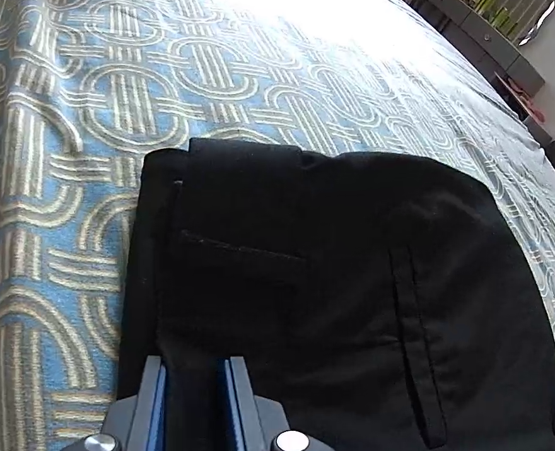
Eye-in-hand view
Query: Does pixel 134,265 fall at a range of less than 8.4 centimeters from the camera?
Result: no
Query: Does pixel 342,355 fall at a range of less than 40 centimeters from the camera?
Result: yes
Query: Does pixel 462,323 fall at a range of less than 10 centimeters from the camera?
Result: no
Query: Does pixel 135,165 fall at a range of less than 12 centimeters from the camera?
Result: no
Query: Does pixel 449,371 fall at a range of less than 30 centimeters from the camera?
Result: yes
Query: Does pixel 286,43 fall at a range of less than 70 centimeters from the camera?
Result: yes
